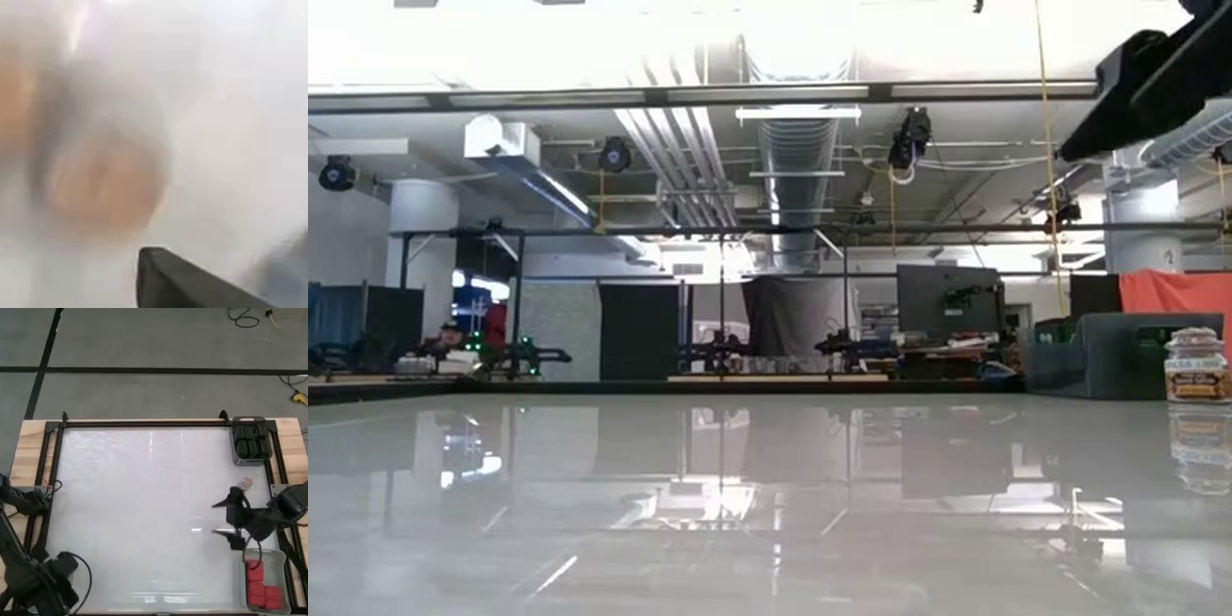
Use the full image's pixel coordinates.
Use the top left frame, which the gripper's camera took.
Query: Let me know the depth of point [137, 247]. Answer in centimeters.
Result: 24.1 centimeters
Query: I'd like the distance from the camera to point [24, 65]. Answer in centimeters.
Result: 20.9 centimeters
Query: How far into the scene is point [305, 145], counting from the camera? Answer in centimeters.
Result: 23.6 centimeters
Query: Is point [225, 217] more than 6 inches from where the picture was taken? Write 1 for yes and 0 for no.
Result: 1
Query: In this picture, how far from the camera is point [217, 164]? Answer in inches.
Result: 9.2 inches
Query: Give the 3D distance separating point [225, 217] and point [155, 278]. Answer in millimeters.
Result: 148 millimeters
